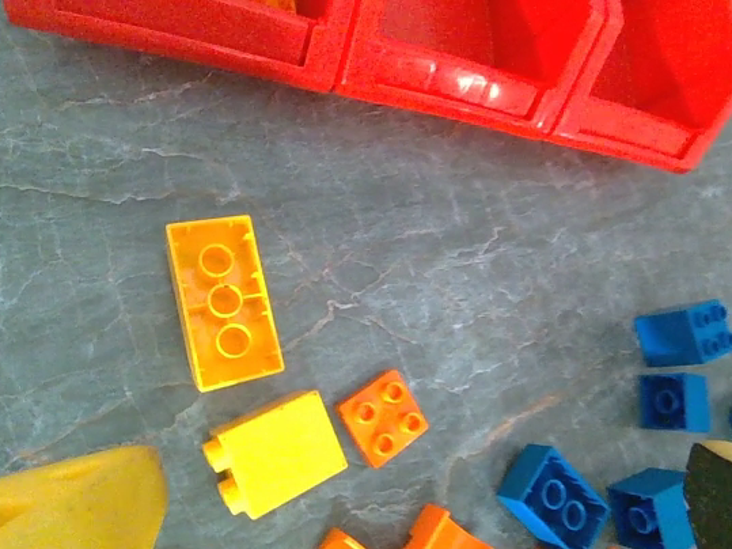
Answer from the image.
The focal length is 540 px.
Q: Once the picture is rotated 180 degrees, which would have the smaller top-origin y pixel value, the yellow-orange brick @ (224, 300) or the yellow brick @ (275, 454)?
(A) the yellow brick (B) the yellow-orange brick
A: A
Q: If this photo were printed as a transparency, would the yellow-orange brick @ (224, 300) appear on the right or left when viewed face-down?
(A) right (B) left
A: A
